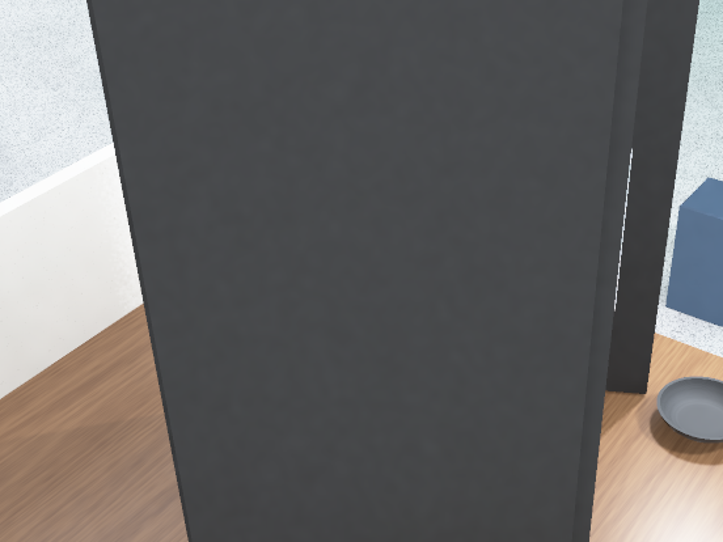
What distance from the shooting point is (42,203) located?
1.053 metres

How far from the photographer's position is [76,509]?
0.963 meters

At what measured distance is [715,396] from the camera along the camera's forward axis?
3.396 ft

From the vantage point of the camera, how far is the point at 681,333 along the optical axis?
2577mm

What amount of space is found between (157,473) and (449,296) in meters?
0.438

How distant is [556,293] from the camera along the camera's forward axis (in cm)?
66.8

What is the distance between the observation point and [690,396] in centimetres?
103.9

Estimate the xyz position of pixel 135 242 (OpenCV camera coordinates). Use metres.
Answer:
(-0.127, -0.016, 0.632)

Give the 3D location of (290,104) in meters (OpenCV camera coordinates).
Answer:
(-0.037, -0.087, 0.585)

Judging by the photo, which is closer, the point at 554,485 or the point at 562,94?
the point at 562,94

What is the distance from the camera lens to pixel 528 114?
1.965ft

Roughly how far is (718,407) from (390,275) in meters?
0.504

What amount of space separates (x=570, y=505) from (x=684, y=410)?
0.985 ft

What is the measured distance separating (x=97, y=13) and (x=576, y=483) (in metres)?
0.439

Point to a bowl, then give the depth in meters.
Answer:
(705,409), 1.029 meters

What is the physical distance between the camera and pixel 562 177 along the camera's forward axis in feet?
2.042

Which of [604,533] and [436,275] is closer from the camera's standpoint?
[436,275]

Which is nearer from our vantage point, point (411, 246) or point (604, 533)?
point (411, 246)
